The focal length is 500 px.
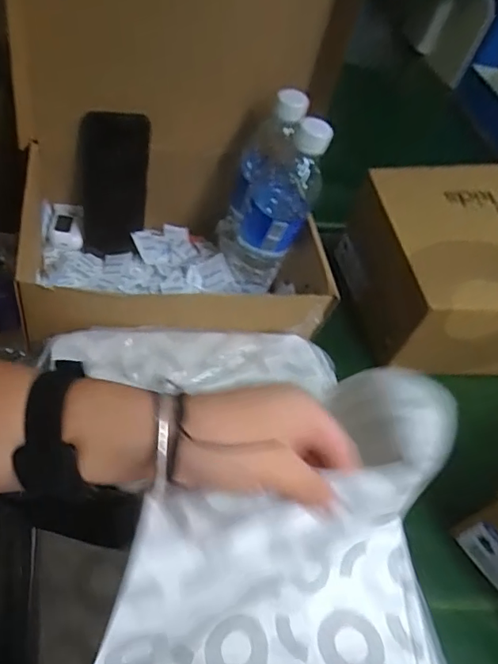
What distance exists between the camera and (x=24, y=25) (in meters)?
0.582

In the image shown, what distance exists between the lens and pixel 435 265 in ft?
2.063

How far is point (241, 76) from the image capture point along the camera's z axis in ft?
2.454

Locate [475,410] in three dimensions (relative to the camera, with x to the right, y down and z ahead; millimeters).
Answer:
(249, 105, 658)

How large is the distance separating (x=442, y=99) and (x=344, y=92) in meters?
0.217

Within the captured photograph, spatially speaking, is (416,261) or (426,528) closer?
(426,528)

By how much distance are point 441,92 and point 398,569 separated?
1.154m

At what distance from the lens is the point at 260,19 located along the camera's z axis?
2.185 ft

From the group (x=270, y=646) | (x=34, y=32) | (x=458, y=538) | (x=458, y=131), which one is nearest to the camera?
(x=270, y=646)

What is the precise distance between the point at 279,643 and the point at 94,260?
478mm

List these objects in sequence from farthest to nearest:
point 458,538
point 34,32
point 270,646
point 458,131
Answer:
point 458,131, point 34,32, point 458,538, point 270,646

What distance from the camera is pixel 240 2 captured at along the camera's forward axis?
0.643 metres

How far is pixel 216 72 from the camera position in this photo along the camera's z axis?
0.735 m

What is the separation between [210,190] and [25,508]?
1.676 ft

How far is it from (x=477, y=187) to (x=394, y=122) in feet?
2.520

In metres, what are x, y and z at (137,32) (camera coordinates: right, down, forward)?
(-0.146, -0.340, 0.645)

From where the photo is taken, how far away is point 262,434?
250 mm

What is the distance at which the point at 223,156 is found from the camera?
2.157 feet

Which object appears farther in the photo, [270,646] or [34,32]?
[34,32]

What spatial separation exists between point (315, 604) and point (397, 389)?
6.63 inches

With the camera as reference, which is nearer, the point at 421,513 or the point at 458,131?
the point at 421,513

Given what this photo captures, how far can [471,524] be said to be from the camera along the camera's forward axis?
523 mm

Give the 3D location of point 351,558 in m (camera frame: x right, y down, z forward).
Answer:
(0.073, 0.178, 0.389)
